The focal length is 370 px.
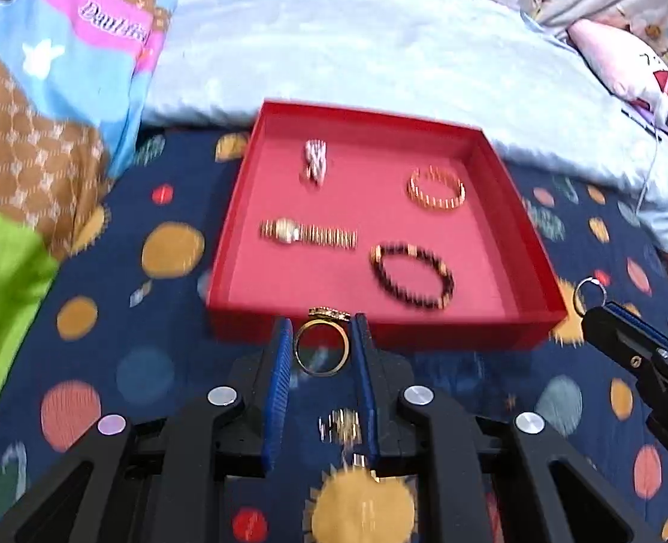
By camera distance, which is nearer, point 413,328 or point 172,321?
point 413,328

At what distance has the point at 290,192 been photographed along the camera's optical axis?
327 mm

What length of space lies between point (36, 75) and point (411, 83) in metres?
0.47

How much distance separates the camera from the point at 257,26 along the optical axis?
496 millimetres

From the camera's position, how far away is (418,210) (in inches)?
13.26

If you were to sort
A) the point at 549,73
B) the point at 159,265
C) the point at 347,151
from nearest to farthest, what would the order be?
the point at 159,265 → the point at 347,151 → the point at 549,73

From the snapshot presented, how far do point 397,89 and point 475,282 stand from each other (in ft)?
0.90

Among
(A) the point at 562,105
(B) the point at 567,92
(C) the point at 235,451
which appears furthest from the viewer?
(B) the point at 567,92

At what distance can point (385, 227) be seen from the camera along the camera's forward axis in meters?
0.32

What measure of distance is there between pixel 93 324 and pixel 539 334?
0.32 m

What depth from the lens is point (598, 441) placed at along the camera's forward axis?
0.702 feet

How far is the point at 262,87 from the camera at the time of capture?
373 millimetres

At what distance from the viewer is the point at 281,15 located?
555mm

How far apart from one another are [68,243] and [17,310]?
8.1 centimetres

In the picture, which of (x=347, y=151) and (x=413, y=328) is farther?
(x=347, y=151)

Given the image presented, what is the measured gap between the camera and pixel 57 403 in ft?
0.60

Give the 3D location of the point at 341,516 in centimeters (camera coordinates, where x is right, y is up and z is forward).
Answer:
(0.6, -14.3, 17.9)

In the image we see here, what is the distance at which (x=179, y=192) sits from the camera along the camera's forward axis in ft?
1.02

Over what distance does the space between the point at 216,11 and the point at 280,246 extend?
1.823ft

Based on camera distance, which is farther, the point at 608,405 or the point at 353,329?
the point at 608,405

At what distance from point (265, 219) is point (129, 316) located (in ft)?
0.45

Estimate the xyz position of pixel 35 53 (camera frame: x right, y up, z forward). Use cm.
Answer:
(-33.2, 23.0, 25.1)

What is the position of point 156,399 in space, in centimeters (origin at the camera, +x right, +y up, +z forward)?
(-10.9, -8.3, 20.2)
